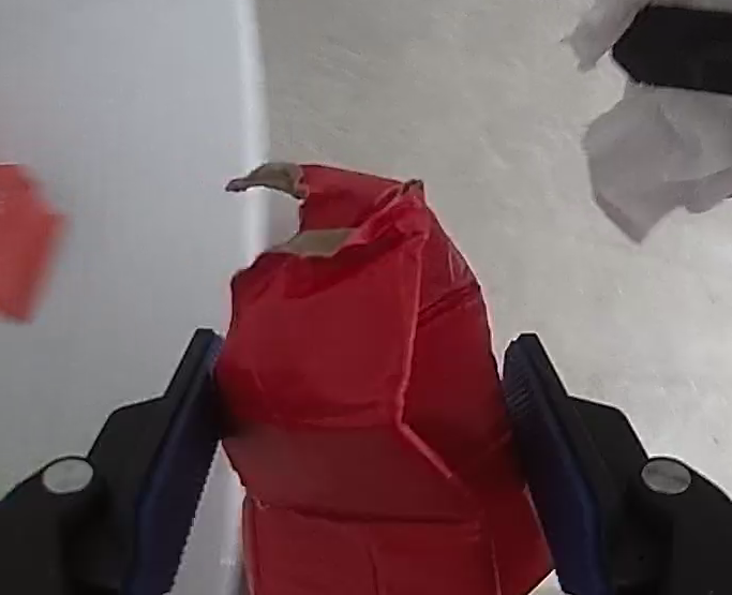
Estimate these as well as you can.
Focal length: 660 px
Query: How far away does the red paper bag at column 375, row 463 sit from the point where this was shot?
Result: 88 mm
Query: depth from camera for point column 383, row 226
Result: 91 mm
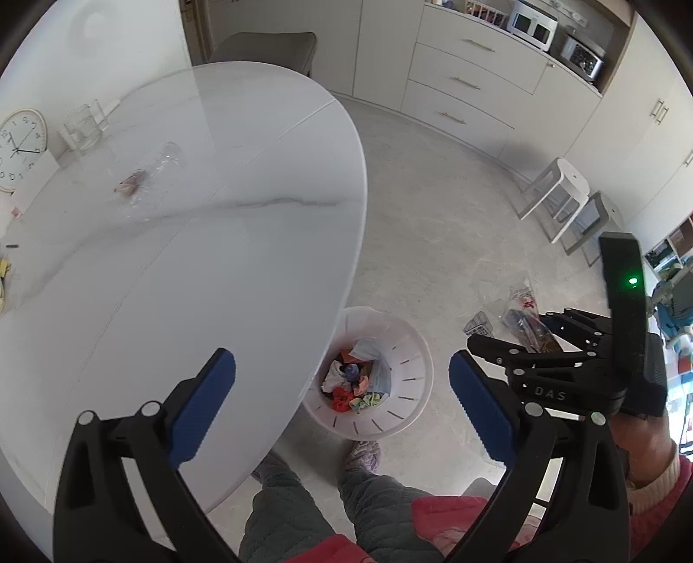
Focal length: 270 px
Query: How far away does the white tabletop at column 243, row 243 sit from the point where this was shot?
Result: 295 mm
Query: depth from camera for point column 513, row 270
Result: 1203 mm
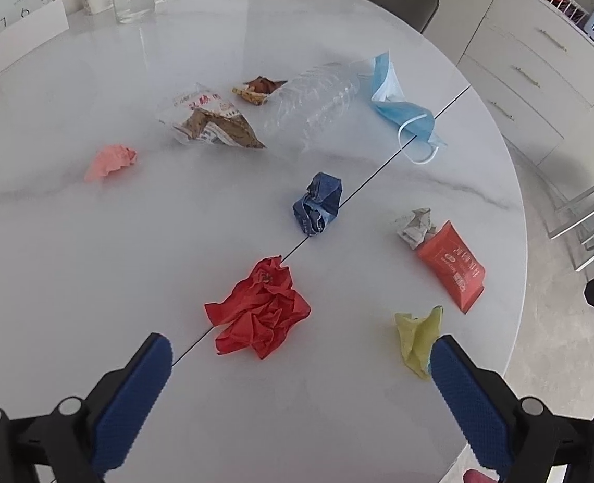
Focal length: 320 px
Query: How far away does the white oval table at column 46, row 279 sit from the point where this was shot?
Result: 233 mm
Query: depth from camera for the pink wad at column 111, row 162
Result: 276 mm
